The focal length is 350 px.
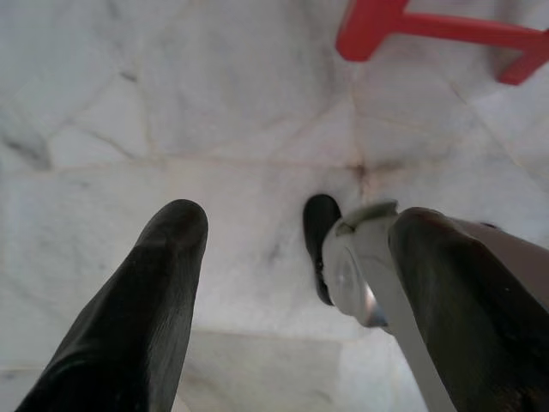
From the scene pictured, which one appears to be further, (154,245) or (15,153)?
(15,153)

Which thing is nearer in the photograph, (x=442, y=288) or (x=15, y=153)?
(x=442, y=288)

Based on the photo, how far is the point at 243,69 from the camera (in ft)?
2.06

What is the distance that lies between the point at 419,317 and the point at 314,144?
0.56 m

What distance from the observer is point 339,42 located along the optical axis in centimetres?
61.9

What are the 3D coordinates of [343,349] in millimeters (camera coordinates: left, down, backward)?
(-121, 264, -646)

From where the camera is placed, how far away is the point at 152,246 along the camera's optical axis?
73mm

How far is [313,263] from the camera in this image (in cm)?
62.5

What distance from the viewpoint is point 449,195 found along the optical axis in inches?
24.43

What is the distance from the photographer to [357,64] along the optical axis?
617mm

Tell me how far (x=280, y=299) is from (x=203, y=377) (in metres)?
0.21

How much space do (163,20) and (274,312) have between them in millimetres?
578

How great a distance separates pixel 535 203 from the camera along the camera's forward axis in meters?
0.61

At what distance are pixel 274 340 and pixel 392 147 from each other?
0.41m

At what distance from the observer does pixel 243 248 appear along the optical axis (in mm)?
649

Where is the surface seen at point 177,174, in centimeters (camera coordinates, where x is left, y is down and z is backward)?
(18.7, -6.2, -64.6)

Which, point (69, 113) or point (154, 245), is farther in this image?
point (69, 113)
